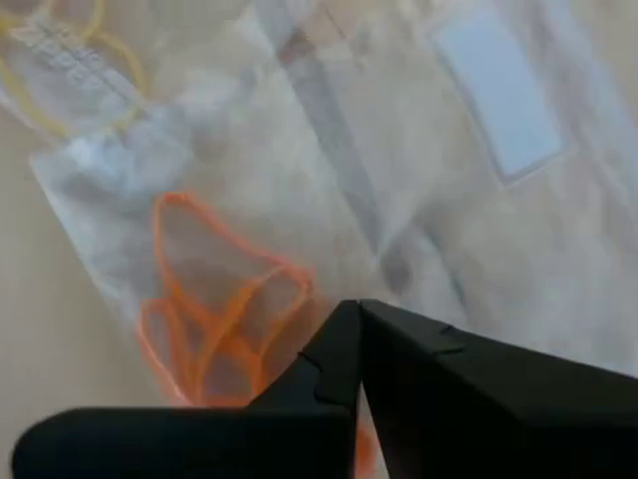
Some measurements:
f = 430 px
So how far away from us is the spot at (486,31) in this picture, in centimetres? 12.4 cm.
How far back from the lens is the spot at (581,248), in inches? 4.9 in.
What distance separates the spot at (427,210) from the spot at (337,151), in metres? 0.030 m.
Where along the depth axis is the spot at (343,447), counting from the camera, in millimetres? 35 mm.
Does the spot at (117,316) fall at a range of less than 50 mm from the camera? No.
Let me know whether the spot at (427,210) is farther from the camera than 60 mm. Yes.
